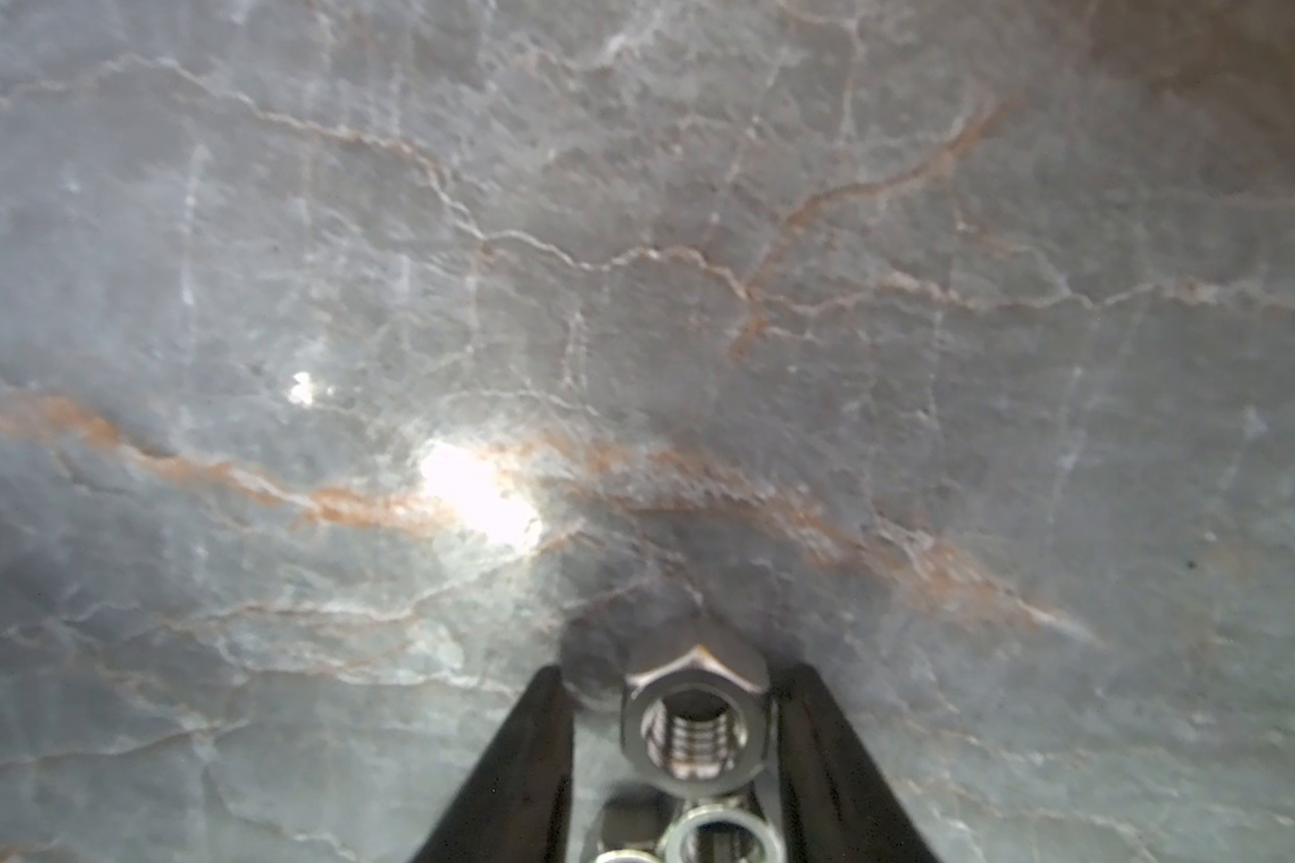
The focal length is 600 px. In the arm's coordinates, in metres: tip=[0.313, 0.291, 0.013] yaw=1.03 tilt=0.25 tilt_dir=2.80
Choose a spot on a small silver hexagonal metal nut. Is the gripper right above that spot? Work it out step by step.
Small silver hexagonal metal nut: pixel (693, 728)
Where the gripper would land: (672, 707)
Offset right in the picture ≈ 0.004 m
Offset up in the picture ≈ -0.002 m
Picture right, in the arm's axes = (cos(yaw), sin(yaw)) = (cos(1.03), sin(1.03)) = (0.515, 0.857)
Picture up, in the arm's axes = (-sin(yaw), cos(yaw)) = (-0.857, 0.515)
Move = offset right × picture right + offset up × picture up = 0.004 × (0.515, 0.857) + (-0.002) × (-0.857, 0.515) = (0.004, 0.002) m
New position = tip + move = (0.313, 0.291) + (0.004, 0.002) = (0.317, 0.293) m
Distance to move = √(0.004² + 0.002²) = 0.004 m
Lined up (within 0.02 m)? 0.004 < 0.02, so yes
